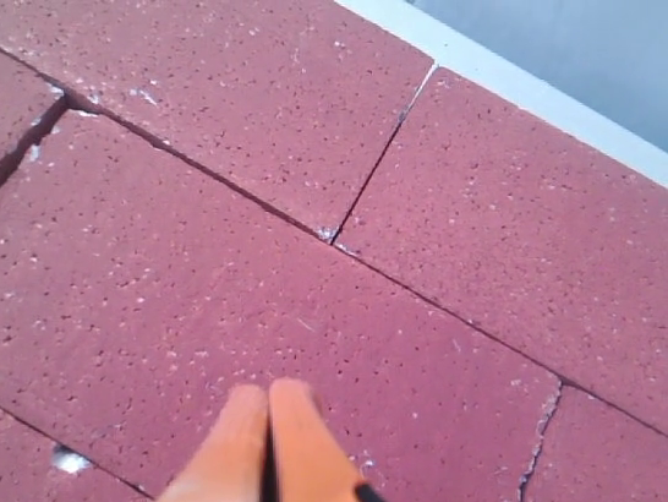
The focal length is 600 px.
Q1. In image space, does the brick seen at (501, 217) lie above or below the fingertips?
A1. above

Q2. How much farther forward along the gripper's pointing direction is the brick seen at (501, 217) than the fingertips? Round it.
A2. about 16cm

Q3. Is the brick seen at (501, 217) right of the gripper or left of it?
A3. right

